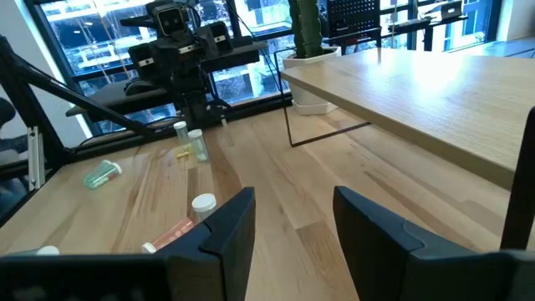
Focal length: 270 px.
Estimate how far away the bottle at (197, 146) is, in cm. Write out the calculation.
Actual size ≈ 6.4 cm
Opposite edges: (193, 129), (201, 160)
Size in pixels = √((201 - 193)² + (160 - 129)²) = 32 px
Depth = focal length · actual size / size in pixels = 270 · 6.4 / 32 = 54.0 cm
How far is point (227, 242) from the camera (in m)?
0.064
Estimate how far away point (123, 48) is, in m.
3.127
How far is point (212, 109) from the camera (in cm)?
73.4
